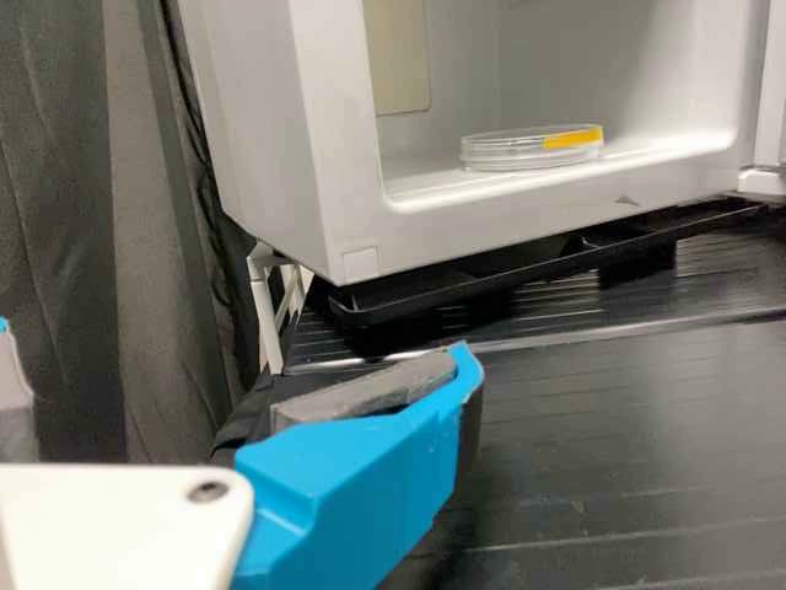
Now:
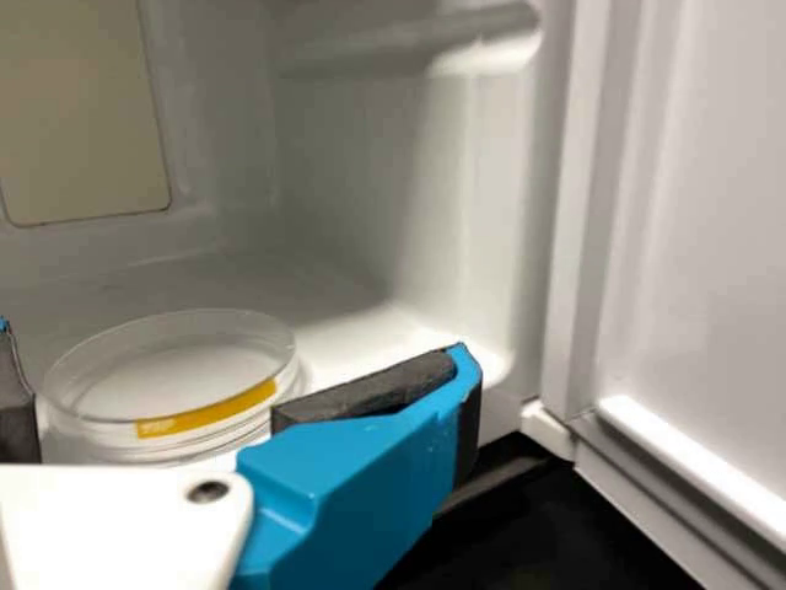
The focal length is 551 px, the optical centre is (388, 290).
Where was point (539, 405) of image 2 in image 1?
[754, 169]
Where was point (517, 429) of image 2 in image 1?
[734, 189]
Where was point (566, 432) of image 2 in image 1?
[778, 174]
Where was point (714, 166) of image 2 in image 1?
out of view
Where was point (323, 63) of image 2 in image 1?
out of view
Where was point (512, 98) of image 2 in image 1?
out of view
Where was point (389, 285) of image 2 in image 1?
[618, 126]
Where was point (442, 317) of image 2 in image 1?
[673, 127]
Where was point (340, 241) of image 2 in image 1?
[567, 111]
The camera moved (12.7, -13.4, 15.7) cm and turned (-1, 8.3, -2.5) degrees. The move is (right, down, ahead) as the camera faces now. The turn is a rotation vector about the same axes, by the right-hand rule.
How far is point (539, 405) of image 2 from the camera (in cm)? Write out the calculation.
Match in image 1: (754, 169)
Lens distortion: small
Without the rotation = (754, 169) rotated by (1, -8.3, 2.5) degrees = (654, 182)
Parallax in y = 182 - 405 = -223 px
Pixels from centre = 182 - 290 = -108 px
Depth = (focal length * move down - pixels from centre * move ahead) / parallax = (551 * (-13.4) - (-108) * 15.7) / (-223) = (-7383.4 - (-1695.6)) / (-223) = -5687.8 / (-223) = 25.5 cm
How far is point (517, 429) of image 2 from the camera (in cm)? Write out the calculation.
Match in image 1: (734, 189)
Lens distortion: small
Without the rotation = (734, 189) rotated by (1, -8.3, 2.5) degrees = (636, 199)
Parallax in y = 199 - 429 = -230 px
Pixels from centre = 199 - 290 = -91 px
Depth = (focal length * move down - pixels from centre * move ahead) / parallax = (551 * (-13.4) - (-91) * 15.7) / (-230) = (-7383.4 - (-1428.7)) / (-230) = -5954.7 / (-230) = 25.9 cm
